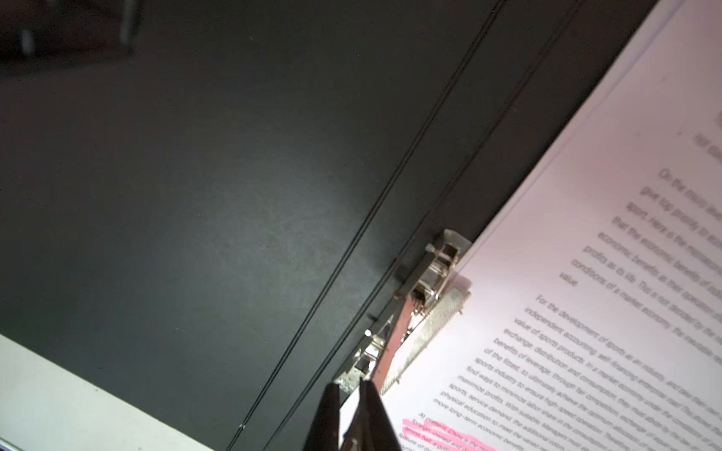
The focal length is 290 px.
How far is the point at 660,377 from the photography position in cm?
13.6

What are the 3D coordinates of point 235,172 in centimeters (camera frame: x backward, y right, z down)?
(-12.0, -5.4, -2.1)

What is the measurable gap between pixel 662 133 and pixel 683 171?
17mm

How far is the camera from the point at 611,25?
9.6 cm

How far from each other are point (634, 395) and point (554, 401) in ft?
0.116

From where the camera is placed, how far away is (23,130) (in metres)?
0.121

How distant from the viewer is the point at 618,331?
0.428 ft

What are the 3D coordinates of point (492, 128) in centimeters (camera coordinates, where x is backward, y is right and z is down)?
(-10.8, 4.8, -3.3)

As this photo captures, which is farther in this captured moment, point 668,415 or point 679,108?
point 668,415

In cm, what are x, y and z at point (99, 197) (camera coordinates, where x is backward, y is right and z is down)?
(-12.9, -12.4, -1.2)

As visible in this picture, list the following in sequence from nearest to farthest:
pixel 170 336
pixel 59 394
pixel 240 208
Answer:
pixel 240 208
pixel 170 336
pixel 59 394

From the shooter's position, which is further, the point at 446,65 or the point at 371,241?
the point at 371,241

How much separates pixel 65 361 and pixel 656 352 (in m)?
0.322

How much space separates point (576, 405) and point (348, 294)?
126mm

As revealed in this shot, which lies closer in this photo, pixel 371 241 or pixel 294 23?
pixel 294 23

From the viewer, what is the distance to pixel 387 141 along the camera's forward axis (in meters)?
0.112

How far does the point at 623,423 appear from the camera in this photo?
14.7 cm

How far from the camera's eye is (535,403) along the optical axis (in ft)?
0.482

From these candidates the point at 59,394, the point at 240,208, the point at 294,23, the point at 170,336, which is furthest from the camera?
the point at 59,394

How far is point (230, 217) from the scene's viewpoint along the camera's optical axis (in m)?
0.127

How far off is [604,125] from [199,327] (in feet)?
0.647

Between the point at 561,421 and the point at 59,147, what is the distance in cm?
27.3

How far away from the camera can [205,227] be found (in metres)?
0.129
